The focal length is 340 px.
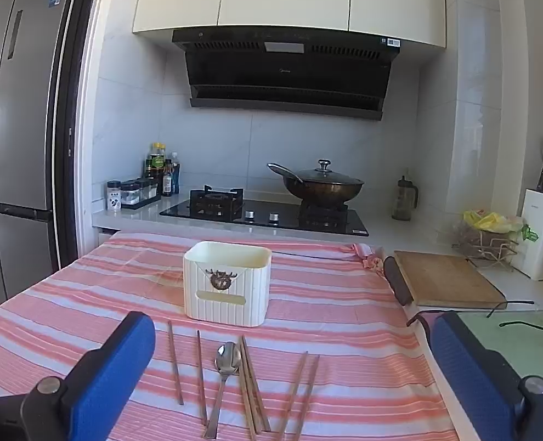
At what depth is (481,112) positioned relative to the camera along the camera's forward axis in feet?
3.138

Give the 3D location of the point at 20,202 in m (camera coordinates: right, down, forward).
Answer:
(-1.051, -0.069, 1.117)

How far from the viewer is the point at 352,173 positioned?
5.080 ft

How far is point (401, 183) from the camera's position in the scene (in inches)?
55.14

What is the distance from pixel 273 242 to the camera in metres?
1.023

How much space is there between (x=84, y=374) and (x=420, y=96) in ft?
5.255

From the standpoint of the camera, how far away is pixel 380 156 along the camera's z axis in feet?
4.953

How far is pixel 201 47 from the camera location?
124.9 cm

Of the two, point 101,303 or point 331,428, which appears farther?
point 101,303

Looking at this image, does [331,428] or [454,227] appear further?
[454,227]

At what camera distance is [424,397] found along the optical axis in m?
0.415

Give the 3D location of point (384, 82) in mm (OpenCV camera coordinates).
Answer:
(469, -581, 1277)

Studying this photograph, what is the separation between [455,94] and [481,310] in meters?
0.767

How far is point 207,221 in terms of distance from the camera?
1.168 meters

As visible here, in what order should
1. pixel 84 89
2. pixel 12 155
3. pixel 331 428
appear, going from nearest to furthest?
pixel 331 428 → pixel 84 89 → pixel 12 155

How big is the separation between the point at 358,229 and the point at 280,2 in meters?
0.901

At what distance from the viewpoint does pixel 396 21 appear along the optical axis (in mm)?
1034

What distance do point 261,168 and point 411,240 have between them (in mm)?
796

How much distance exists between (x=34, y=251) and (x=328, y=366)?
4.128ft

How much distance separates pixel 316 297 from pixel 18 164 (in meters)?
1.251

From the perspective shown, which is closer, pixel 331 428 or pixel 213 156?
pixel 331 428

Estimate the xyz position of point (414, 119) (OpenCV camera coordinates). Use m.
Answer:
(0.675, -0.479, 1.451)

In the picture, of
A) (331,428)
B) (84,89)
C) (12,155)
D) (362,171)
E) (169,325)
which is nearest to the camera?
(331,428)
